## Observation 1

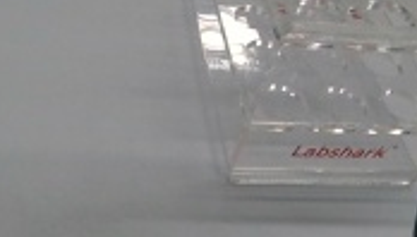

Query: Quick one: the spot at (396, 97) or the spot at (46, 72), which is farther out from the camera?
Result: The spot at (46, 72).
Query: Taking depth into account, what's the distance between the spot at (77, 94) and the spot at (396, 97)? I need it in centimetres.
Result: 12.5 centimetres.
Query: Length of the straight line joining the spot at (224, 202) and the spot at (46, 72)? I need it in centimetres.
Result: 9.9 centimetres.
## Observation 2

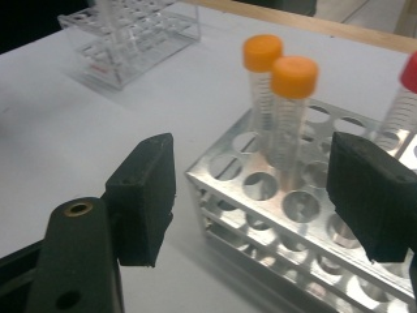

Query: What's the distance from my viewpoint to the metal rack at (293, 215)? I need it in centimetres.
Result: 13.7 centimetres.
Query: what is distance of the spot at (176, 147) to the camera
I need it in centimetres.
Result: 28.0 centimetres.
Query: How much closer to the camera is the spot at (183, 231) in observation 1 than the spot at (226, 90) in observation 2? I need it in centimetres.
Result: 15.2 centimetres.
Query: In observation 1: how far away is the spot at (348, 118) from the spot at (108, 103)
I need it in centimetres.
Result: 9.7 centimetres.
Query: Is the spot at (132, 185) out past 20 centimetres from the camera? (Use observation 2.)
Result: No.
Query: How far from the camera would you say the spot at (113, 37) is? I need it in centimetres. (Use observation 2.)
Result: 32.2 centimetres.
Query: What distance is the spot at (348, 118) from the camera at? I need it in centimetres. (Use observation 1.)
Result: 19.0 centimetres.
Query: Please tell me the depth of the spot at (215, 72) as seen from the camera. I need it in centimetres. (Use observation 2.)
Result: 36.6 centimetres.
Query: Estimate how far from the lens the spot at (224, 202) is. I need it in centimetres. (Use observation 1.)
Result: 19.8 centimetres.
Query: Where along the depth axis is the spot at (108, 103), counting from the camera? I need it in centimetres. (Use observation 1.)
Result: 22.2 centimetres.
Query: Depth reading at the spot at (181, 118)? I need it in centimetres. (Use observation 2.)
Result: 31.0 centimetres.
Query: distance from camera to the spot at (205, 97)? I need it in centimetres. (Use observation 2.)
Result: 33.2 centimetres.
